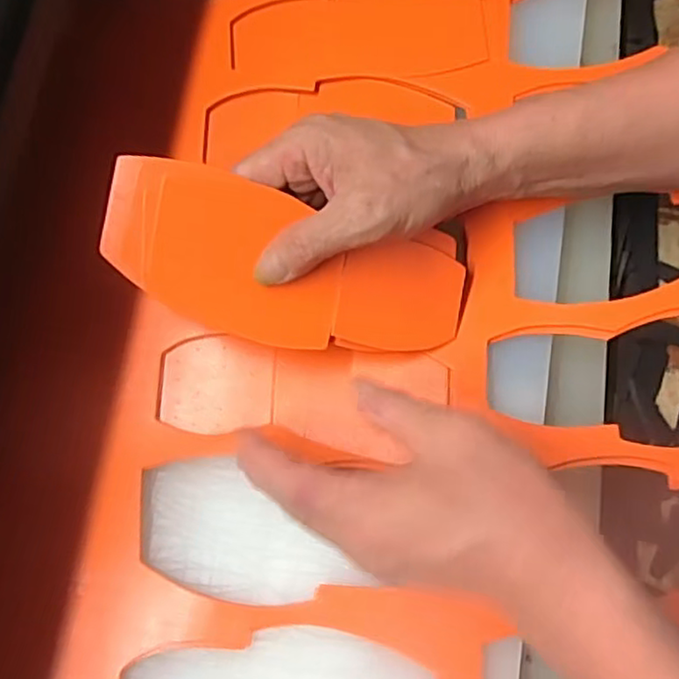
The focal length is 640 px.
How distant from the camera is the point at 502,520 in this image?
0.236 m

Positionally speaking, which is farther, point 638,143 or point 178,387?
point 178,387

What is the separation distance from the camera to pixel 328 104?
0.403 metres

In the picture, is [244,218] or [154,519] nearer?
[244,218]

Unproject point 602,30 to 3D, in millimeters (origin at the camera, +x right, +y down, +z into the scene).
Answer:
(170, -200, 413)

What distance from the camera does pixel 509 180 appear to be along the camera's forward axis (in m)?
0.324

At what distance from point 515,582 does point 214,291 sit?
0.616 feet

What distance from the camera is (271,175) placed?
317 mm

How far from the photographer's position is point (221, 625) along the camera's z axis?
33.4 cm

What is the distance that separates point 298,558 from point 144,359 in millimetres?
143

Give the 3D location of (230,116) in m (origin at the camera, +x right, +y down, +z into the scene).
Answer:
(-0.070, -0.142, 0.403)

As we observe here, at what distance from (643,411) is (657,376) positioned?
0.96 inches

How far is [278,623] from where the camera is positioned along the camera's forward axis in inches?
13.11

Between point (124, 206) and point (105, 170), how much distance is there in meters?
0.197

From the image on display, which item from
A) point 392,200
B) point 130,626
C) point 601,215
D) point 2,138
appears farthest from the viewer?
point 2,138

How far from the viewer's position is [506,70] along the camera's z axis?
394 millimetres

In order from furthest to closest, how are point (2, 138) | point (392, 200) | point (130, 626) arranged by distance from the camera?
point (2, 138)
point (130, 626)
point (392, 200)

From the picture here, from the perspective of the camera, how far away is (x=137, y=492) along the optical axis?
0.352 metres

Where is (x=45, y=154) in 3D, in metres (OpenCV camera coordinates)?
(-0.223, -0.141, 0.476)

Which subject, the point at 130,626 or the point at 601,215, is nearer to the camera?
the point at 130,626

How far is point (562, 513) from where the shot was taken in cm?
23.7

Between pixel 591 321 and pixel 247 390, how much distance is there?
0.631 ft

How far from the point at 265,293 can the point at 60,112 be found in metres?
0.263
